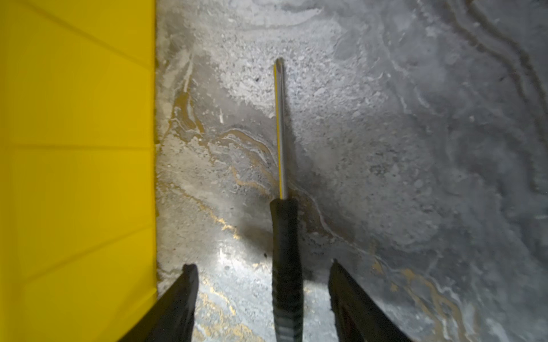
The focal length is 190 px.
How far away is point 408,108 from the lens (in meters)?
0.097

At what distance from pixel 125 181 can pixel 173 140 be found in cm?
3.5

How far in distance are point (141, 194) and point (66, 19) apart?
0.083m

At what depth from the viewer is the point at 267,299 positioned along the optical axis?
11.9 cm

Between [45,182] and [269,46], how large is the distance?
4.60 inches

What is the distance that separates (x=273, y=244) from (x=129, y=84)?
11.8 centimetres

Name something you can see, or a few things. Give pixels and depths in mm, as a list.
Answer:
- screwdriver (284, 225): 102 mm
- yellow bin (74, 148): 83 mm

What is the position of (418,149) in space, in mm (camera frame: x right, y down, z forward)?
(76, -9, 97)

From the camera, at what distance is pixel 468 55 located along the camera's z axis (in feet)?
0.298

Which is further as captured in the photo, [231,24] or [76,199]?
[231,24]

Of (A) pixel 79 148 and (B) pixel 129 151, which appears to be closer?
(A) pixel 79 148

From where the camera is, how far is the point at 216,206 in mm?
122

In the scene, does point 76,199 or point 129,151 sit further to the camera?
point 129,151

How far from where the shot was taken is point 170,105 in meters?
0.124

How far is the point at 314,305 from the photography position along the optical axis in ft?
0.368

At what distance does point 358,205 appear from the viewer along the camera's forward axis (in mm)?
104

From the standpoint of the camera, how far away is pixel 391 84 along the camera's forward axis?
0.098 m

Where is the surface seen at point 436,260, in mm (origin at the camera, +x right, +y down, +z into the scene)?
(86, 43, 98)
